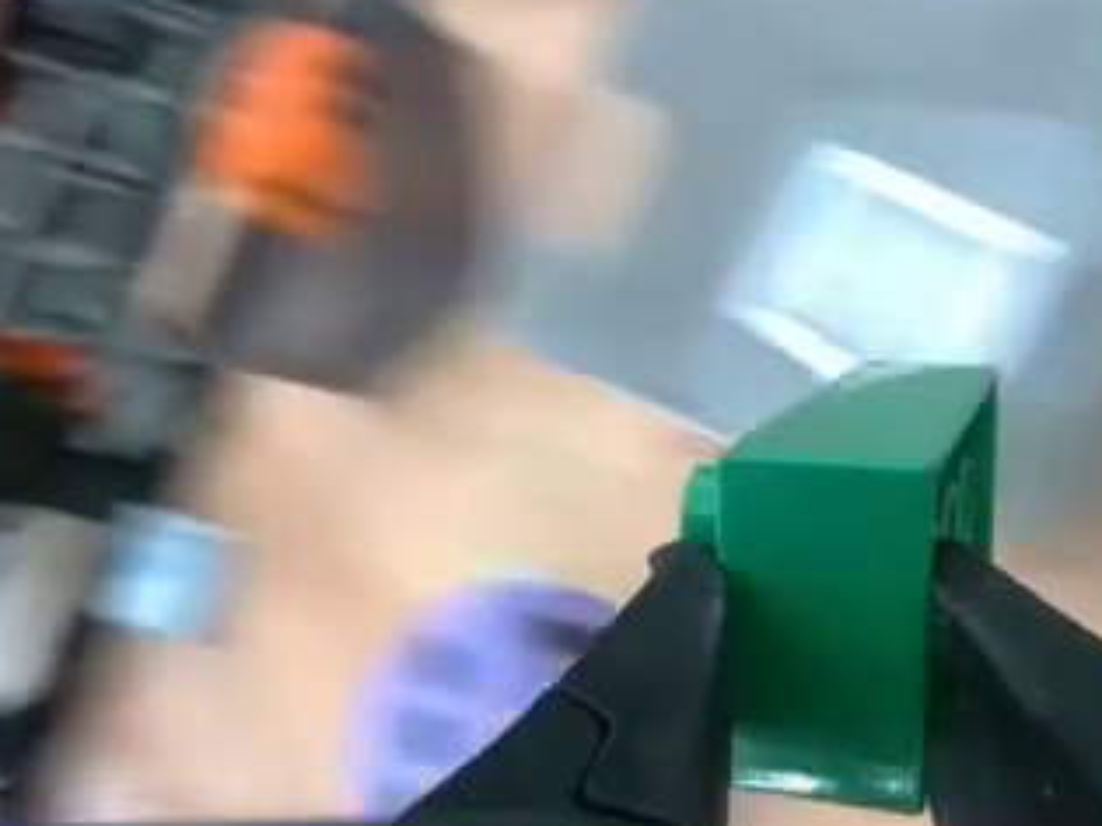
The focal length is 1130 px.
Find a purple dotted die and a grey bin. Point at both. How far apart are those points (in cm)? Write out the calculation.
Purple dotted die: pixel (509, 631), depth ≈ 32.7 cm
Grey bin: pixel (904, 194), depth ≈ 35.0 cm
Offset across the image ≈ 17.7 cm
Depth offset = 35.0 - 32.7 = 2.3 cm
Straight-line distance = √(offset across the image² + depth offset²) = √(17.7² + 2.3²) = 17.8 cm
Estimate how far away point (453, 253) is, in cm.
50.6
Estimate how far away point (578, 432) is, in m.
0.456
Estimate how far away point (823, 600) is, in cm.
9.4
